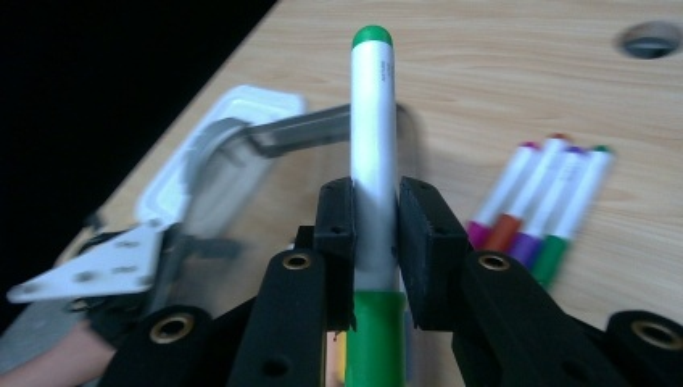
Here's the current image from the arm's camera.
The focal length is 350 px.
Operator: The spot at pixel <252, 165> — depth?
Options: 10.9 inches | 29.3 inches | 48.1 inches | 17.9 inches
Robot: 10.9 inches
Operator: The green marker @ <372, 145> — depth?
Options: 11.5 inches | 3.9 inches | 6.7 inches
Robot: 3.9 inches
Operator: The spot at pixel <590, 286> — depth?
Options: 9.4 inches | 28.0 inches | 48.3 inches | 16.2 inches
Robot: 9.4 inches
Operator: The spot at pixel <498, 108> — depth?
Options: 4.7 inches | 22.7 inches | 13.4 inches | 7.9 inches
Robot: 13.4 inches
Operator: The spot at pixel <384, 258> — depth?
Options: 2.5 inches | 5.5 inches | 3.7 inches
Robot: 3.7 inches
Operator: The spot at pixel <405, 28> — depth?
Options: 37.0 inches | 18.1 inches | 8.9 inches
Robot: 18.1 inches
